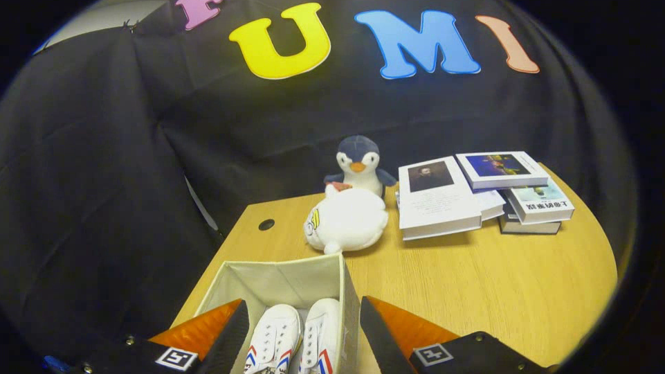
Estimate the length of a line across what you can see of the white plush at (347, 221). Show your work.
Physical size: about 18.0 cm
Edges: (306, 218), (386, 224)
Size in pixels = sqrt((386 - 306)^2 + (224 - 218)^2) = 80 px
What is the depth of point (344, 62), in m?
0.55
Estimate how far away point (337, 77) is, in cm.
59.2
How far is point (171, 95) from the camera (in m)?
0.72
